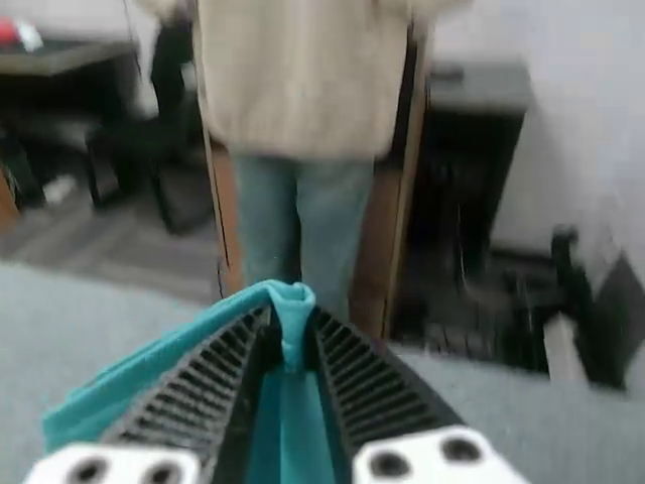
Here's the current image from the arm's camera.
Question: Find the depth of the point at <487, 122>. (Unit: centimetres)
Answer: 139.3

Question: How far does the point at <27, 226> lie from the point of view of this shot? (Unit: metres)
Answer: 2.057

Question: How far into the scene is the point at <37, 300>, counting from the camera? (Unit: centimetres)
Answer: 55.1

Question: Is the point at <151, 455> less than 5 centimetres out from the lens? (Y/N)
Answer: N.

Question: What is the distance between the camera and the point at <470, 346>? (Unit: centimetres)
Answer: 142.4

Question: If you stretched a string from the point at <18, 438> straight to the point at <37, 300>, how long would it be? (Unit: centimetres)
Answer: 18.9

